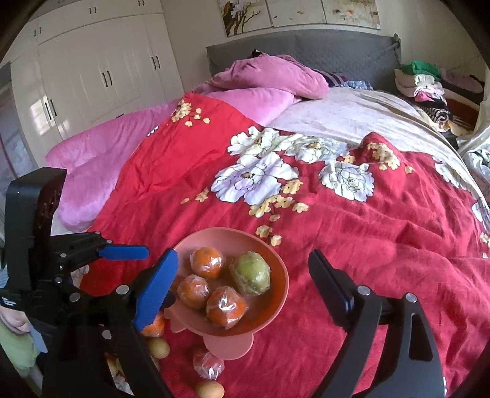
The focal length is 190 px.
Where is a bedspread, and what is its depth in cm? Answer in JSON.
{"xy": [392, 217], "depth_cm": 20.8}
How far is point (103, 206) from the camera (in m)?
0.358
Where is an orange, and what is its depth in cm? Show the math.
Pixel: (206, 260)
Opposite edges: (190, 259), (223, 265)
Size in pixels = √((223 − 190)² + (265 − 259)²) = 34 px
Real size ≈ 3.8 cm
Distance from the camera = focal length × real size ÷ size in pixels = 190 × 3.8 ÷ 34 = 21.2 cm
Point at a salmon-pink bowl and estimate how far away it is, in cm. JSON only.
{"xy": [232, 343], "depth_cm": 13.6}
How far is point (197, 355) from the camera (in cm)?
13.1
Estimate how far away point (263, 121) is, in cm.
56.5
